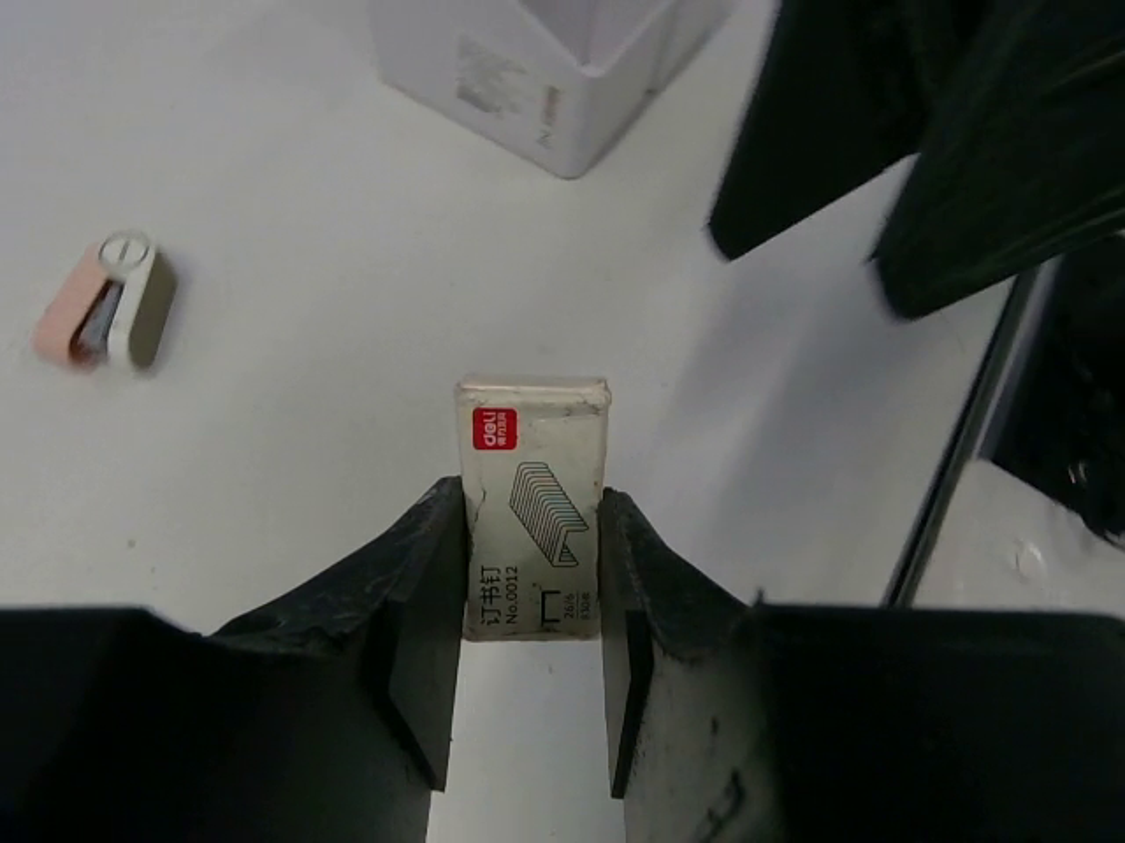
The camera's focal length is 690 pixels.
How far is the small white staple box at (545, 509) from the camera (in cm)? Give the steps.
Actual size ≈ 2.5 cm
Endpoints: (468, 509), (596, 509)
Size in the image = 596 - 468 = 128 px
Distance = focal length · actual size / size in the image = 690 · 2.5 / 128 = 13.5 cm
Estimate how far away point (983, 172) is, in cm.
10.1
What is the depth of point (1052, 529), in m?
0.333
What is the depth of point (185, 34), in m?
0.403
